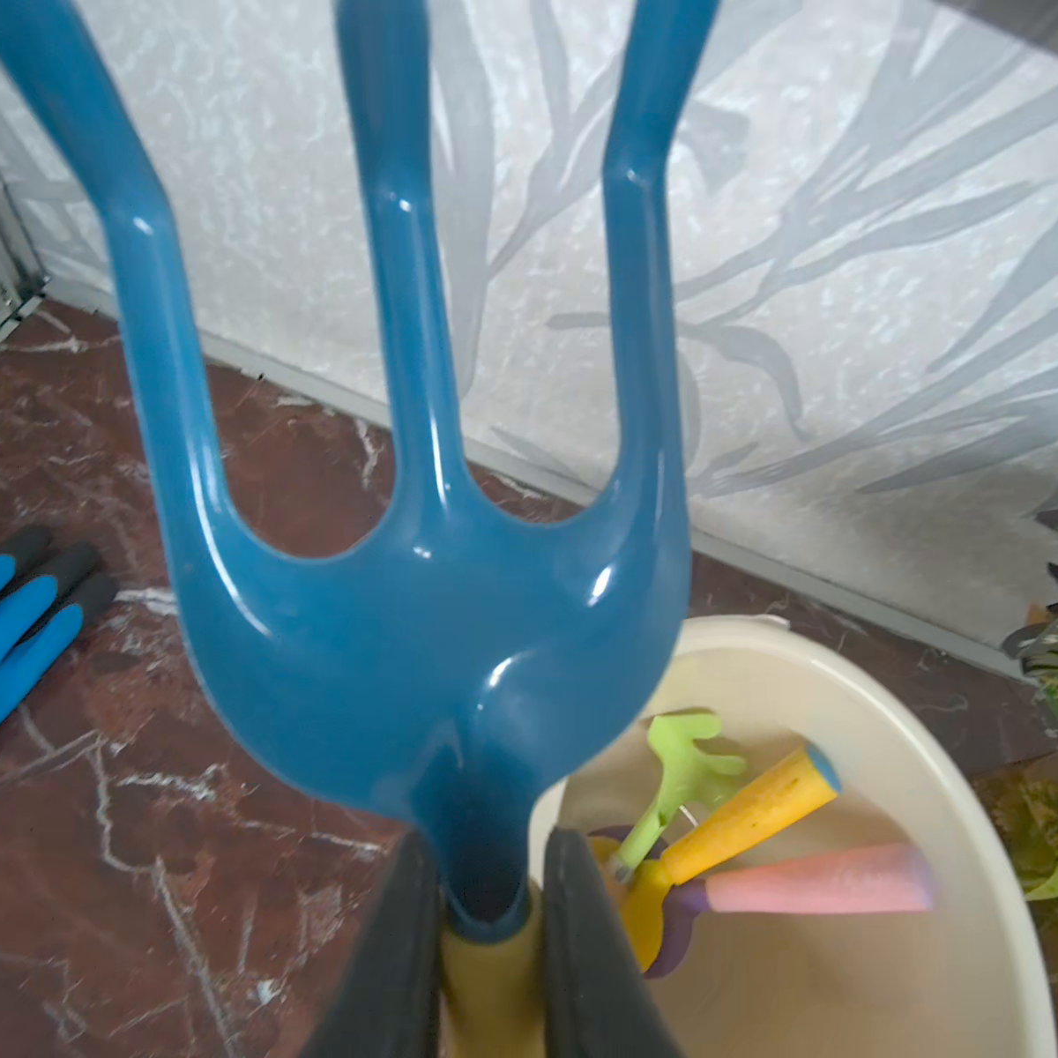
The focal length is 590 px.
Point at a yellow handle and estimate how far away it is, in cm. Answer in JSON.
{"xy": [798, 787], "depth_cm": 29.5}
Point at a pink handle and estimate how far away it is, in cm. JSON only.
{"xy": [875, 879], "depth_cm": 26.7}
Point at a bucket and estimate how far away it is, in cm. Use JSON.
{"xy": [845, 986], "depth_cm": 29.3}
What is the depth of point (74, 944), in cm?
31.3
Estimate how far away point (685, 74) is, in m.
0.08
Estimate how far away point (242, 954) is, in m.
0.33
